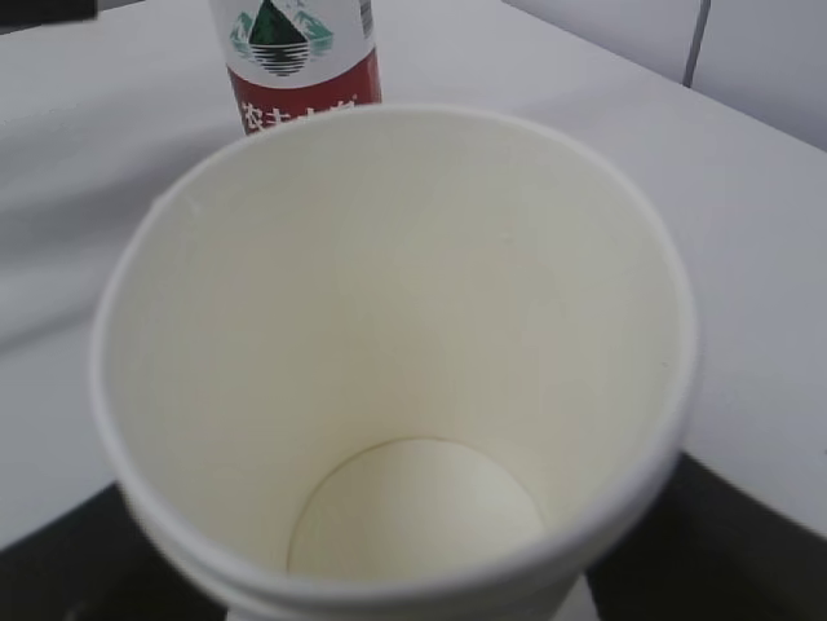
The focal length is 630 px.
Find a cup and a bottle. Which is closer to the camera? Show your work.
Cup: at (394, 339), depth ≈ 13.8 cm
Bottle: at (300, 57), depth ≈ 24.1 cm
Comparison: 13.8 < 24.1
Answer: cup
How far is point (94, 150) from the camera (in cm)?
41.9
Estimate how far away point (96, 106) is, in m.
0.470
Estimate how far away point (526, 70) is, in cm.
45.1
